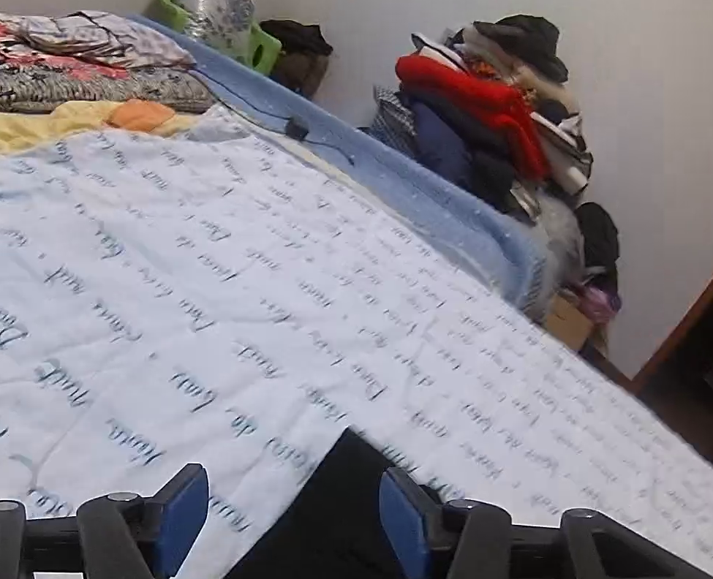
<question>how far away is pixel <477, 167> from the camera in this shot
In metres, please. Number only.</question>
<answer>1.92</answer>
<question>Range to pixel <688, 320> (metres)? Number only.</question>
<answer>2.36</answer>
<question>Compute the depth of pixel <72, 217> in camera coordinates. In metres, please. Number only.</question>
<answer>0.45</answer>
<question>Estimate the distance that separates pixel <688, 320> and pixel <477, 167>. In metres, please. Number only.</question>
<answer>1.41</answer>
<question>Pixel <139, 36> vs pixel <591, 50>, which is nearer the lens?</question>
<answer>pixel <139, 36></answer>
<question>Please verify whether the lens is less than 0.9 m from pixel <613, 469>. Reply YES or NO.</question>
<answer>YES</answer>
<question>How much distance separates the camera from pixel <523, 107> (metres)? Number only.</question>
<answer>1.93</answer>
